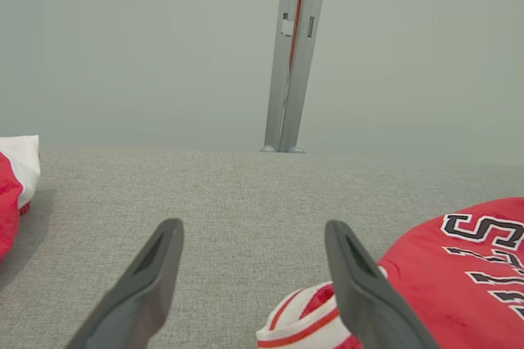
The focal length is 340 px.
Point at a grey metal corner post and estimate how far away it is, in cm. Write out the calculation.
Position in the image: (291, 28)
Edges: (273, 58), (310, 62)
Size in the image = √((310 − 273)² + (62 − 58)²) = 37 px
Physical size ≈ 7.3 cm
Depth = focal length × physical size ÷ size in the image = 340 × 7.3 ÷ 37 = 67.1 cm
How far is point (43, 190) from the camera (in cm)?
31.6
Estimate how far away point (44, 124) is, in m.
0.683
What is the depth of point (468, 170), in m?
0.436
